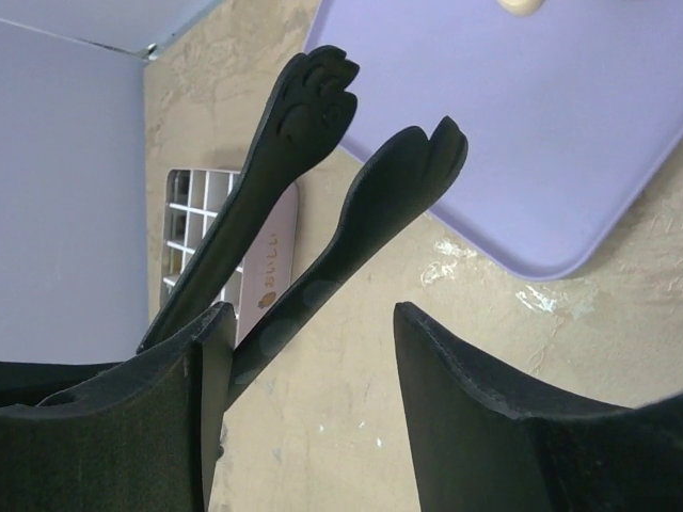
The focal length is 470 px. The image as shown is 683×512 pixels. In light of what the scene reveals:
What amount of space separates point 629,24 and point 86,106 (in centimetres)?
71.8

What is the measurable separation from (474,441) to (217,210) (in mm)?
433

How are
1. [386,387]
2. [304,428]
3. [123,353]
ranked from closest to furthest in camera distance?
[386,387] < [304,428] < [123,353]

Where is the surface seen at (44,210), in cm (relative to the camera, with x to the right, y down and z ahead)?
(-43.9, -6.7, 66.0)

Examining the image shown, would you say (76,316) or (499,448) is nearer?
(499,448)

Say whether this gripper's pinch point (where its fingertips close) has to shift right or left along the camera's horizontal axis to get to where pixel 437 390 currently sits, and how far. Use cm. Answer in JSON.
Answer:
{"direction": "right", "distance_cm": 2.9}

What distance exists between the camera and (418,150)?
4.76 inches

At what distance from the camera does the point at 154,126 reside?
0.704m

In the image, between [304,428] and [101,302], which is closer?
[304,428]

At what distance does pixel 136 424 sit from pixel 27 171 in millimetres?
732

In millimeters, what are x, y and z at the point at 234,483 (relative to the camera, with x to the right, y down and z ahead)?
(-131, 277, 550)

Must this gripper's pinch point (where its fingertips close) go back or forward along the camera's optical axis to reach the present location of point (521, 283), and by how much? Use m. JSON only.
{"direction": "forward", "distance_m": 0.151}

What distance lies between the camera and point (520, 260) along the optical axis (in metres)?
0.295

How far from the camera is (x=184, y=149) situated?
0.632m

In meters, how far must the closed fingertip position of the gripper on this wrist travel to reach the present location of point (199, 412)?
0.056

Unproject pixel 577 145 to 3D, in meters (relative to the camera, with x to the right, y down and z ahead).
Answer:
(0.135, -0.063, 0.272)

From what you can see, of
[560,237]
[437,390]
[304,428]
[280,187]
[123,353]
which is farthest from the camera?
[123,353]

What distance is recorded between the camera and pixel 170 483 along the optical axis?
81mm

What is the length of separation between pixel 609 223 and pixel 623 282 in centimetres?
3.4

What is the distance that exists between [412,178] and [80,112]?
2.424 feet

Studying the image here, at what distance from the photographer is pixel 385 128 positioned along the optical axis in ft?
1.227

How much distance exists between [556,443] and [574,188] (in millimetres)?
256

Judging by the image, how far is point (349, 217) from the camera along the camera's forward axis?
12.8 cm

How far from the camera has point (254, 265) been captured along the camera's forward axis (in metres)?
0.433

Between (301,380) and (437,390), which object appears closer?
(437,390)

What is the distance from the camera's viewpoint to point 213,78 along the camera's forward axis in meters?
0.572

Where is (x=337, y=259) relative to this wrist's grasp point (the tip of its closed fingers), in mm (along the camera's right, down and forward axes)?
(8, -17, -14)
